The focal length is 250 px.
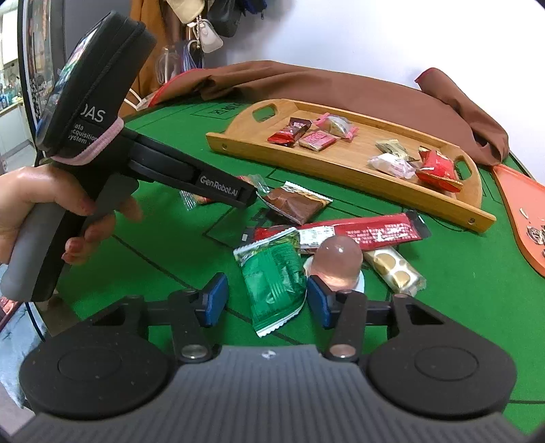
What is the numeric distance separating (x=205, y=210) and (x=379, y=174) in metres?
0.184

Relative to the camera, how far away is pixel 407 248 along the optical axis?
0.206 m

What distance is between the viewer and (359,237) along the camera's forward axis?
0.612ft

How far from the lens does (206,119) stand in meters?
0.466

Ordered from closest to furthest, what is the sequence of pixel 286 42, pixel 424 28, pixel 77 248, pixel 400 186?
pixel 77 248 < pixel 400 186 < pixel 424 28 < pixel 286 42

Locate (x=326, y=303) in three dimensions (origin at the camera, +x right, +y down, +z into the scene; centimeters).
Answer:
(2.3, 3.5, 9.7)

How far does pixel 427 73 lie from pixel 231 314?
81.1cm

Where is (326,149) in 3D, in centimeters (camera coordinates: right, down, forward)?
(7.9, -9.4, 33.5)

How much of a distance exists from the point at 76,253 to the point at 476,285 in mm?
312

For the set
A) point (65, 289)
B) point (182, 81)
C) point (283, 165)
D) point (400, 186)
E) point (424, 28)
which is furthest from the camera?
point (424, 28)

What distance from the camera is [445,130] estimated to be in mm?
413

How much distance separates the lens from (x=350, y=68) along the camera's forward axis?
860 millimetres

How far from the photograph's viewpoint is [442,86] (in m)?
0.513

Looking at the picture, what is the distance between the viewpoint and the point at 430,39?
62.1cm

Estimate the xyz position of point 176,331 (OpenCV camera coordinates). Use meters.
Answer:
(-0.027, 0.033, 0.066)

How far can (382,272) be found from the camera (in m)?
0.174

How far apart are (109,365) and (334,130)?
15.50 inches

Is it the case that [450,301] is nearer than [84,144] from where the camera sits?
No

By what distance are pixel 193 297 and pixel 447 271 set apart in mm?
210

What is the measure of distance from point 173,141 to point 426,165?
1.210 feet

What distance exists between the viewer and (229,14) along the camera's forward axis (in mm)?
661

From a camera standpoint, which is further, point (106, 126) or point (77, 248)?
point (77, 248)

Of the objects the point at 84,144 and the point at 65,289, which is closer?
the point at 84,144
